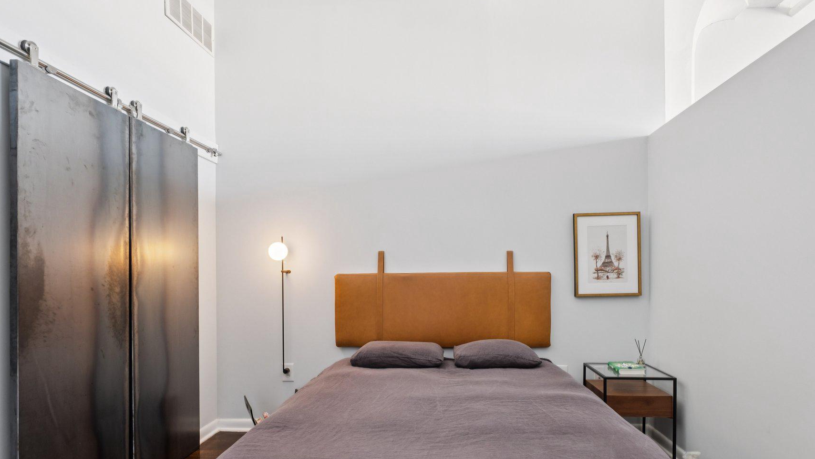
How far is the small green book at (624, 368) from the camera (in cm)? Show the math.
Endpoints: (607, 367), (645, 368)
Actual size ≈ 26.5 cm
Size in the image = √((645 - 607)² + (368 - 367)²) = 38 px
Focal length ≈ 410 px
Distance = focal length × actual size / size in the image = 410 × 26.5 / 38 = 285.9 cm
